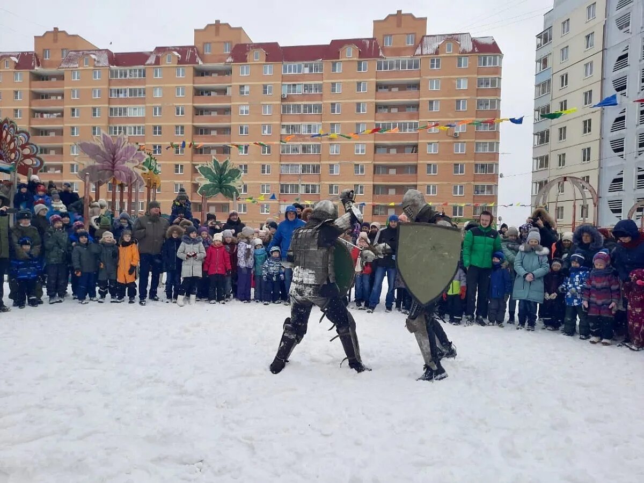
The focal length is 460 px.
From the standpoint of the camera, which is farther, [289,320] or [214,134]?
[214,134]

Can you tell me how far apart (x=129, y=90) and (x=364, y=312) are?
43.3 meters

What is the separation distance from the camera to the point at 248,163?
1642 inches

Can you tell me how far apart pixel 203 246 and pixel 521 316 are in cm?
596

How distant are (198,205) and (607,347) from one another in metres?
40.2

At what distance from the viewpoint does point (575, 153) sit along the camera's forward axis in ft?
110

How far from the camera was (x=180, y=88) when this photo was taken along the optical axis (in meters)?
43.1

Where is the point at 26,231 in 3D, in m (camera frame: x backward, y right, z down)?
(-8.14, -5.25, -0.18)

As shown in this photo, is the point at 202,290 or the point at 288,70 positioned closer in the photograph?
the point at 202,290

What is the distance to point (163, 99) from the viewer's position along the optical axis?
43188mm

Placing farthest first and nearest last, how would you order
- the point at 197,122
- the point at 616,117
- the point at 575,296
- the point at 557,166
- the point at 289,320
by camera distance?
the point at 197,122, the point at 557,166, the point at 616,117, the point at 575,296, the point at 289,320

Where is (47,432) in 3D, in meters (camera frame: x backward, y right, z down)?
(-3.38, -2.03, 1.41)

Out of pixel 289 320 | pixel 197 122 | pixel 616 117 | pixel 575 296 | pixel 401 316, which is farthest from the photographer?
pixel 197 122

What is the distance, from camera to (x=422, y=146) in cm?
3906

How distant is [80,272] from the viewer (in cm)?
859

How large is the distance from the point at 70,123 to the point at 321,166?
25180mm

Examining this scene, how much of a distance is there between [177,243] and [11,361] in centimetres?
436

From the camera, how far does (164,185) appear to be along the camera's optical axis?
140 feet

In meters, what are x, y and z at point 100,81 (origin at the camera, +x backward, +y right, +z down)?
(-44.16, -21.41, -15.46)

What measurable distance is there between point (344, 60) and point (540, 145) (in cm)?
1828

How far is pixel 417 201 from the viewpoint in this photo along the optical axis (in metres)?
4.88

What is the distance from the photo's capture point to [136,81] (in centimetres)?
4391

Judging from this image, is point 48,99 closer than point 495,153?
No
